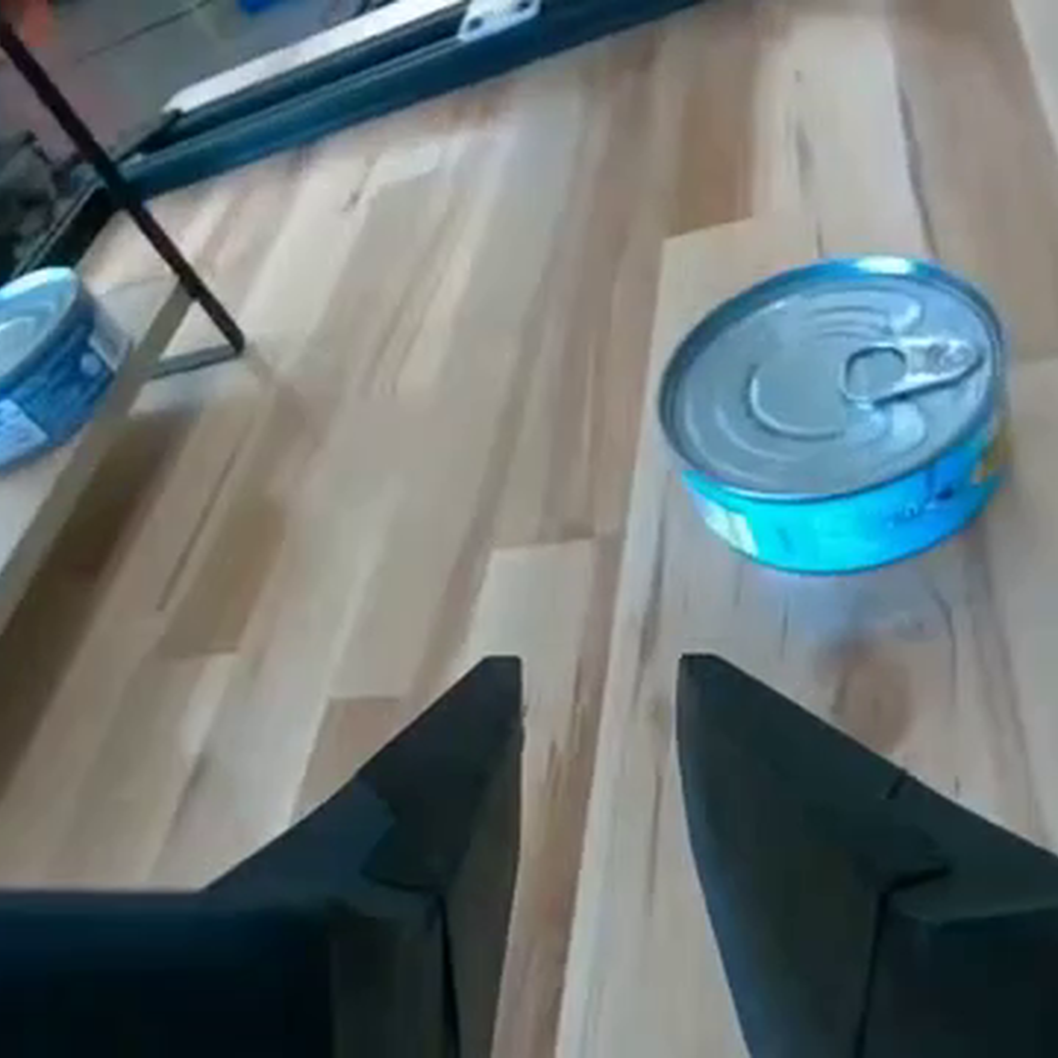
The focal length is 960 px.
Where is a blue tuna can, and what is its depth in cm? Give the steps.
Pixel: (833, 383)
Edges: (679, 456), (1004, 375)
Size in pixels = √((1004 − 679)² + (456 − 375)²) = 335 px
Real size ≈ 7.6 cm
Distance = focal length × real size / size in pixels = 960 × 7.6 / 335 = 21.8 cm
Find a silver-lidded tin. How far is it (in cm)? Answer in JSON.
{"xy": [4, 395], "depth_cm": 34.3}
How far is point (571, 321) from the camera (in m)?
0.356
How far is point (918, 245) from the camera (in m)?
0.306
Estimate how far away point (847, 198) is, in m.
0.335
